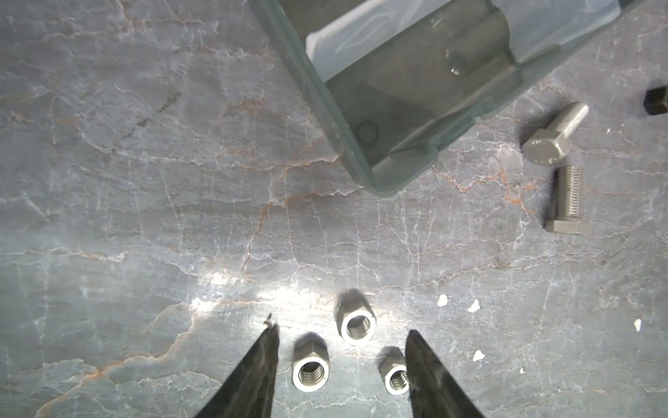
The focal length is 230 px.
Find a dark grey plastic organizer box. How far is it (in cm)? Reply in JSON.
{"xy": [400, 68], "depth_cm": 15.4}
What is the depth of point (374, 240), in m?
0.16
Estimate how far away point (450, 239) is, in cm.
17.5
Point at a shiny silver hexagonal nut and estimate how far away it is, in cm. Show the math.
Location: (356, 319)
Edges: (338, 330), (373, 312)
Size in pixels = sqrt((373 - 338)^2 + (330 - 312)^2) = 39 px
Actual size ≈ 2.5 cm
Depth = focal length * actual size / size in pixels = 230 * 2.5 / 39 = 14.7 cm
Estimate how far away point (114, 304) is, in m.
0.14
